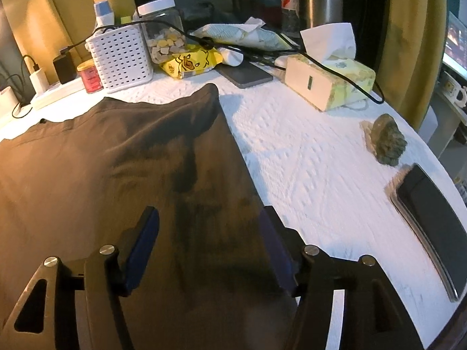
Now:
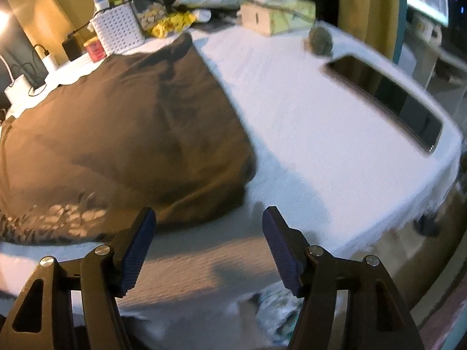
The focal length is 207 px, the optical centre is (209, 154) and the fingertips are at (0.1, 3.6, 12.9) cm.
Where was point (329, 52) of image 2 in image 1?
[396, 160]
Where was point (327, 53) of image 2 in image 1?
[393, 162]
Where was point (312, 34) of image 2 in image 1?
[380, 128]
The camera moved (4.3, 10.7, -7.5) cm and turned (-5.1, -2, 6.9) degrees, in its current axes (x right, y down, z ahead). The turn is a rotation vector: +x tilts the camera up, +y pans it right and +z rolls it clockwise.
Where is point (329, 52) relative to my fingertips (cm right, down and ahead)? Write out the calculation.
Match in image 1: (396, 160)
Lens distortion: too large to triangulate
Estimated depth ≈ 21.9 cm
Right of the camera ≈ 16.4 cm
Down from the camera ≈ -13.9 cm
From the fingertips = (right, down, depth) - fingertips = (16.4, -13.9, 21.9) - (0.1, 3.6, 12.9) = (16.3, -17.5, 9.0) cm
If I closed now, would that point be between the fingertips? no
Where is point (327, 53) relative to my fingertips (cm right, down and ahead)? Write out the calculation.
Match in image 1: (393, 162)
Lens distortion: too large to triangulate
Estimated depth ≈ 22.2 cm
Right of the camera ≈ 16.0 cm
Down from the camera ≈ -13.7 cm
From the fingertips = (right, down, depth) - fingertips = (16.0, -13.7, 22.2) - (0.1, 3.6, 12.9) = (15.9, -17.3, 9.3) cm
If I closed now, would that point be between the fingertips? no
